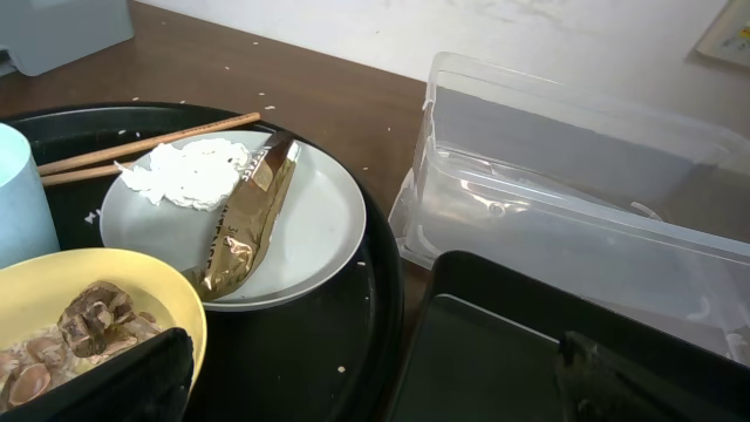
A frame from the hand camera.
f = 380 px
Should the camera pan left to bring the yellow bowl at (42,281) to the centre of the shot?

yes

If you guide a person sharing the camera's view toward the wrapper by clock directions, with 12 straight ahead, is it closer to 9 o'clock or 3 o'clock?

9 o'clock

